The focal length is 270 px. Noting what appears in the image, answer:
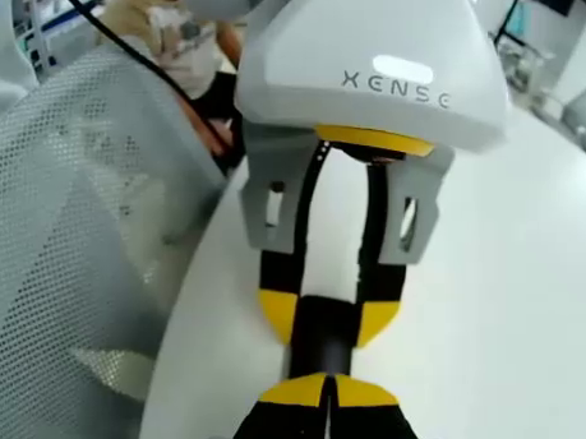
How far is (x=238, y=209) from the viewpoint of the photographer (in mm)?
226

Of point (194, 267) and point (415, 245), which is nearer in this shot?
point (415, 245)

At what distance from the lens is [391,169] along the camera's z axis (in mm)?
111

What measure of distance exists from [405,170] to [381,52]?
8.1cm

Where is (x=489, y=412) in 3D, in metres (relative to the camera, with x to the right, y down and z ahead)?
(0.152, 0.152, 0.129)

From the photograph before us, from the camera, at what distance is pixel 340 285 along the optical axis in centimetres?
19.4

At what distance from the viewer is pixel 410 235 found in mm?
124

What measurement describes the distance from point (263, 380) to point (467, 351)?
0.157 metres

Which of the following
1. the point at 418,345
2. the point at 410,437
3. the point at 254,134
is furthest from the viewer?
the point at 418,345

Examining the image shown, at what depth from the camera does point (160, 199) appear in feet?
0.642

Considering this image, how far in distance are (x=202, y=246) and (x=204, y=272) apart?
0.022 m

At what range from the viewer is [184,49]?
0.628 m

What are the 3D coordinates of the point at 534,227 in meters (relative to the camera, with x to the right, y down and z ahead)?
(0.298, 0.003, 0.237)

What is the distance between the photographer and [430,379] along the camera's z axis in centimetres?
15.0

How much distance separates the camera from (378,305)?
134 mm

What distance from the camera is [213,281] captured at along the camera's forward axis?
0.189 metres

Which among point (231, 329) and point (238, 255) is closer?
point (231, 329)

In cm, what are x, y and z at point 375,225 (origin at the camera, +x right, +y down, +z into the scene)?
(4.0, 0.3, 12.8)

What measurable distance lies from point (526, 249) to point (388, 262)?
23.3 cm

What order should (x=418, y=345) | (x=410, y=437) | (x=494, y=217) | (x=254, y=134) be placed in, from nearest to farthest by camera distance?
1. (x=410, y=437)
2. (x=254, y=134)
3. (x=418, y=345)
4. (x=494, y=217)

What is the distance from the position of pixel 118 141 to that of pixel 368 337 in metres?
0.208

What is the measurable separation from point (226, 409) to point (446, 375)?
15.8 centimetres

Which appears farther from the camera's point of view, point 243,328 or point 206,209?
point 206,209
